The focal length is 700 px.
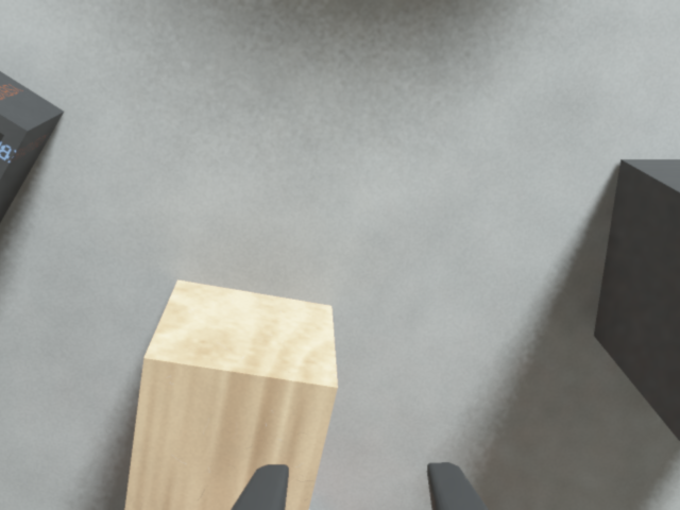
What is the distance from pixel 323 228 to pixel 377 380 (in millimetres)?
50

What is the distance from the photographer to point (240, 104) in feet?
0.582

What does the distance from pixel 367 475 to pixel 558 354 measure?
7.0 cm

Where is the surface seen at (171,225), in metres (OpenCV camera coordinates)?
(-0.045, -0.008, 0.188)

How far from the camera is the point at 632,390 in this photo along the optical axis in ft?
0.700

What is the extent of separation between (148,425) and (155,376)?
0.013 metres

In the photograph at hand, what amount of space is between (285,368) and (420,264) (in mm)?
54

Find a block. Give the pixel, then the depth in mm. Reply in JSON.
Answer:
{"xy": [231, 398], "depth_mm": 158}

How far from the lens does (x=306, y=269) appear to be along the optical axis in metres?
0.194

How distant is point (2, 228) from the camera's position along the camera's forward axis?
0.612 ft

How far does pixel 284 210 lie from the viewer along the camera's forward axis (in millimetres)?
188

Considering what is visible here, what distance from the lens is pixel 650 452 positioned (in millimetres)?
222

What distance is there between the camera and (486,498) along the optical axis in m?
0.226

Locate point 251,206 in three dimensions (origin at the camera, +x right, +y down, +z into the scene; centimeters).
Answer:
(-2.4, -1.3, 18.7)

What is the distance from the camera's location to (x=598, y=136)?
0.605 ft

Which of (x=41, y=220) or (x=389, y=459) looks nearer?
(x=41, y=220)
